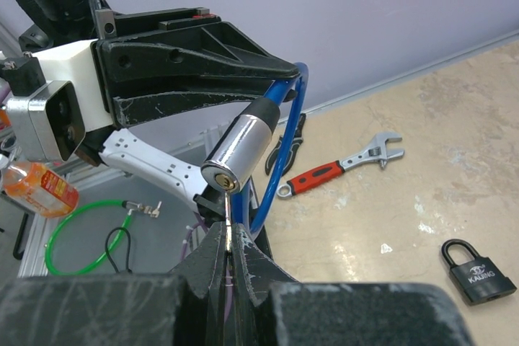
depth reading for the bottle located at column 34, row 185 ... 687 millimetres
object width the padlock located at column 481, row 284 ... 59 millimetres
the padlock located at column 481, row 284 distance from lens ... 404 millimetres
